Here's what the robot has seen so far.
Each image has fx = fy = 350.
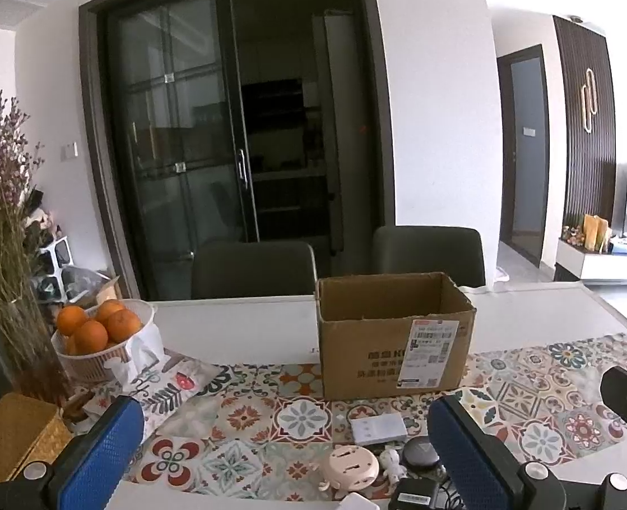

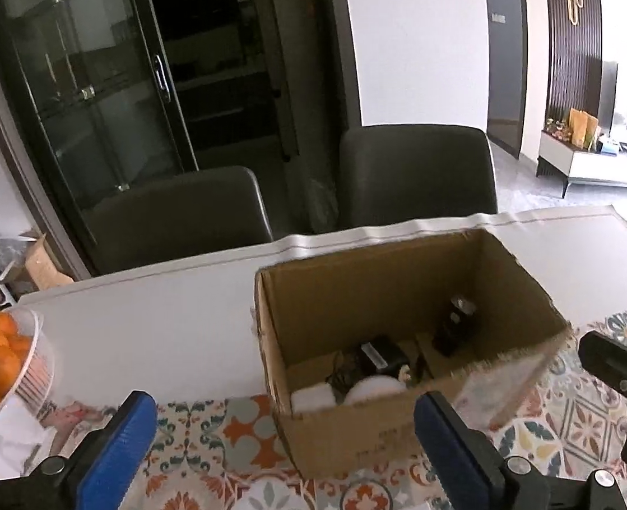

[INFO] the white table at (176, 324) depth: 471 millimetres
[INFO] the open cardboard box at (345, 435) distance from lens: 216 millimetres
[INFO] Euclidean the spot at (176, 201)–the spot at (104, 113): 1021 millimetres
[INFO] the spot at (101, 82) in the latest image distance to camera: 1128 millimetres
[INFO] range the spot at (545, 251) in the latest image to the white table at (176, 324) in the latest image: 633 millimetres
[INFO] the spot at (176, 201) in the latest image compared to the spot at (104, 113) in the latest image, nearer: the spot at (176, 201) in the latest image
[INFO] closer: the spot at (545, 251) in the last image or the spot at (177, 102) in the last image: the spot at (545, 251) in the last image
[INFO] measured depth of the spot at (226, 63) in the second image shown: 2684 millimetres
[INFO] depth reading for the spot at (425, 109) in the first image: 1503 millimetres
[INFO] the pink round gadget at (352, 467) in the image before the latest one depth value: 356 millimetres
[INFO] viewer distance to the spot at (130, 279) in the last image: 573 millimetres
